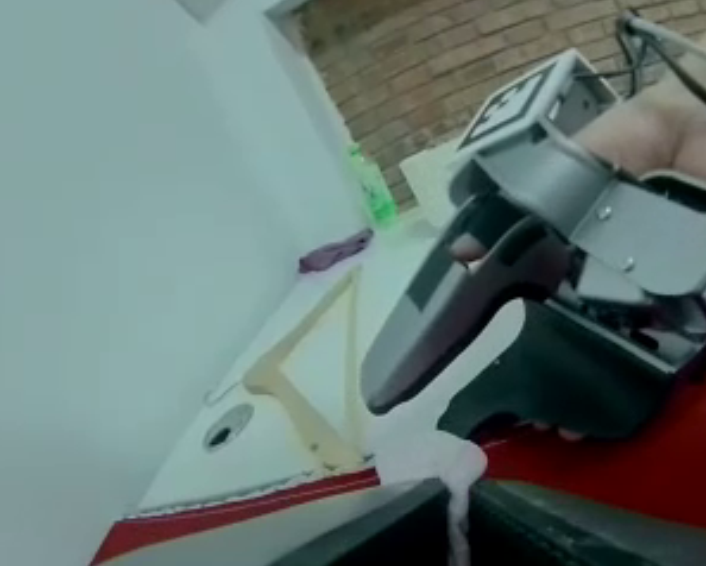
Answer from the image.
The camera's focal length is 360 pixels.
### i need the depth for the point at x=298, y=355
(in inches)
16.7 inches.

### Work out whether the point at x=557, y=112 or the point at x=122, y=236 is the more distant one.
The point at x=122, y=236.

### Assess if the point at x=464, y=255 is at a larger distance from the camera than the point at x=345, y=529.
Yes.

